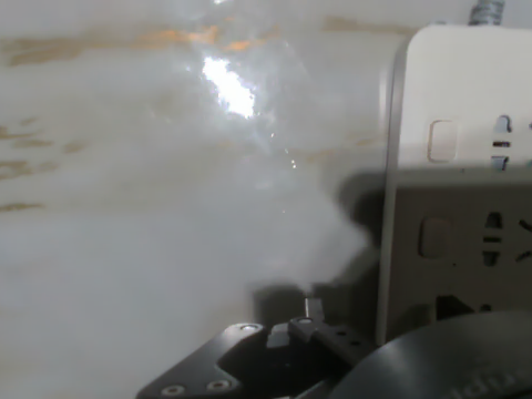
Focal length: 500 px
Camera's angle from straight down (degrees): 6
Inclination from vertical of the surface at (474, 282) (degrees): 89
